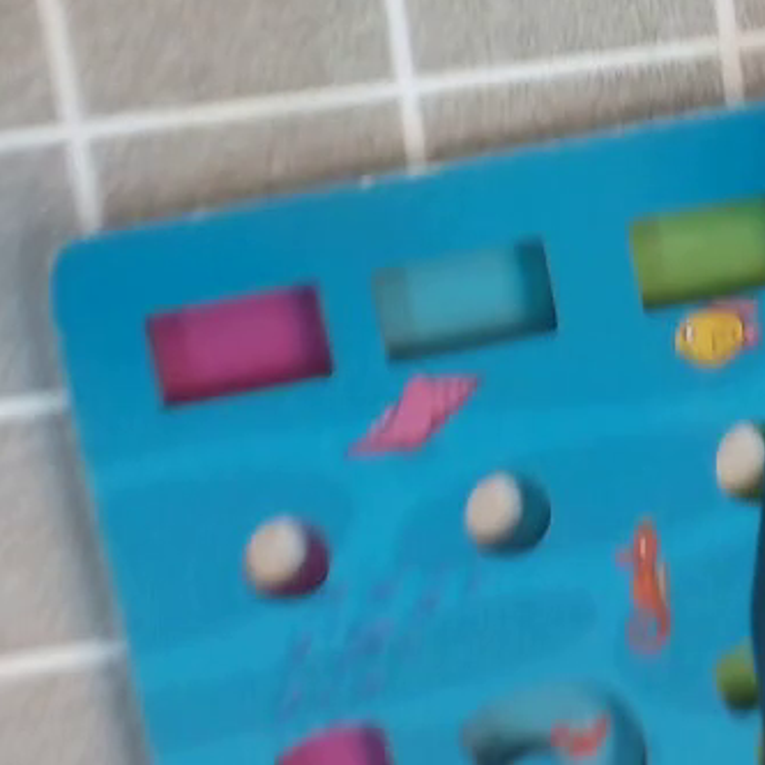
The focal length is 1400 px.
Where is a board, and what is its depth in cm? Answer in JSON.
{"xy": [501, 305], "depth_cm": 20.2}
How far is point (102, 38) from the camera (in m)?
0.200
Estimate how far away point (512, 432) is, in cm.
20.3
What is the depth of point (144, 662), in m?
0.204
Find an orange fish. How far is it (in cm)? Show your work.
Pixel: (648, 627)
Edge pixels: (639, 524), (652, 650)
Apparent span = √((652 − 639)² + (650 − 524)²) = 127 px
True span ≈ 1.9 cm
Distance = focal length × true span / apparent span = 1400 × 1.9 / 127 = 20.9 cm
